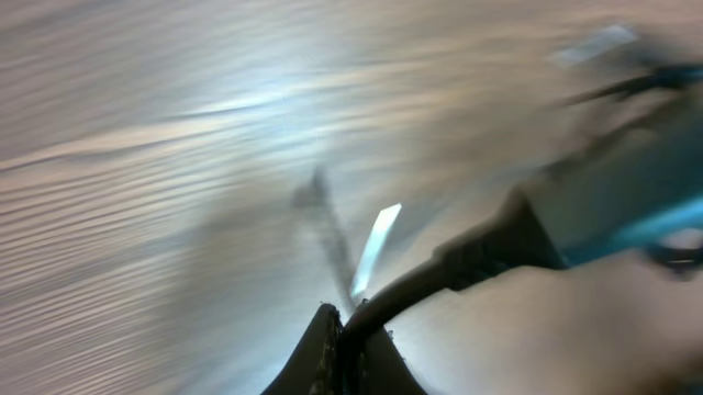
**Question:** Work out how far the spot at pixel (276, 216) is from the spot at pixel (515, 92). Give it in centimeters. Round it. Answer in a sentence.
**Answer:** The spot at pixel (515, 92) lies at a distance from the spot at pixel (276, 216) of about 21 cm.

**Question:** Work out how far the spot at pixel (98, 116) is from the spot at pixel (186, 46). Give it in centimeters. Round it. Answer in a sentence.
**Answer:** The spot at pixel (186, 46) lies at a distance from the spot at pixel (98, 116) of about 7 cm.

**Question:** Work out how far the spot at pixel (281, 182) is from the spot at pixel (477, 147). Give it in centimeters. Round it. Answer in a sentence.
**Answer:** The spot at pixel (477, 147) lies at a distance from the spot at pixel (281, 182) of about 16 cm.

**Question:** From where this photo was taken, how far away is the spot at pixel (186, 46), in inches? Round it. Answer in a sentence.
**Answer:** The spot at pixel (186, 46) sits 9 in from the camera.

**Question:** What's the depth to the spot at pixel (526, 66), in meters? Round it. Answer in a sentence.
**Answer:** Measured from the camera, the spot at pixel (526, 66) is 0.29 m away.

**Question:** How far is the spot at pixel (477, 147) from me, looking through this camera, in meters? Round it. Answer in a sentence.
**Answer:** Relative to the camera, the spot at pixel (477, 147) sits at a depth of 0.28 m.

